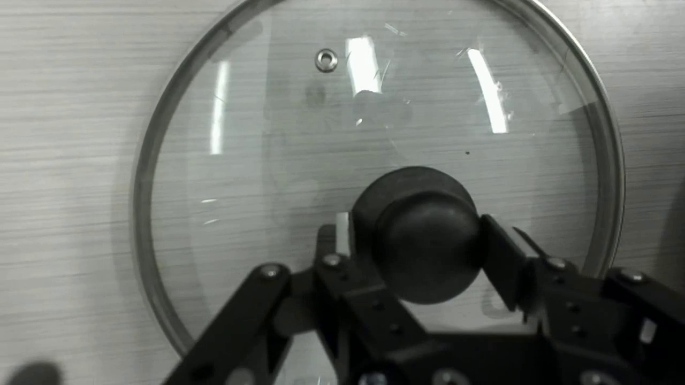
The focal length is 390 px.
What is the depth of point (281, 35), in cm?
18.4
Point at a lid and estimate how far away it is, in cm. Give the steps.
Pixel: (327, 92)
Endpoints: (133, 192), (607, 103)
Span in the image = √((607 - 133)² + (192 - 103)²) = 482 px
True span ≈ 24.2 cm
Depth = focal length · true span / span in the image = 390 · 24.2 / 482 = 19.6 cm
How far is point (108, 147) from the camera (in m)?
0.183
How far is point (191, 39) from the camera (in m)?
0.180
